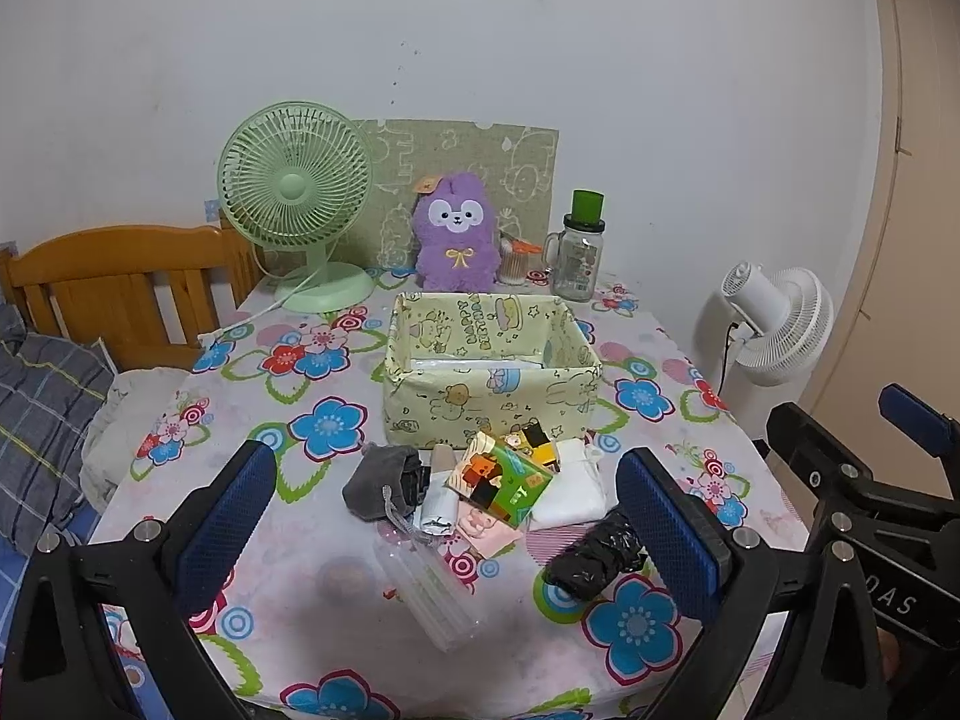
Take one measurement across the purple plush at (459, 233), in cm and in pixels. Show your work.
True size ≈ 13.1 cm
Opposite edges: (417, 237), (495, 230)
Apparent size = √((495 − 417)² + (237 − 230)²) = 78 px
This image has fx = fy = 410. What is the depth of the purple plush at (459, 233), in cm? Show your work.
Distance = focal length × true size ÷ apparent size = 410 × 13.1 ÷ 78 = 68.9 cm
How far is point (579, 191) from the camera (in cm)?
63.2
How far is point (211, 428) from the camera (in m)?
0.394
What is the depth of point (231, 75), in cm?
58.1
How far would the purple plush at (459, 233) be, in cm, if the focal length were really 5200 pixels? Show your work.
Distance = focal length × true size ÷ apparent size = 5200 × 13.1 ÷ 78 = 873.3 cm
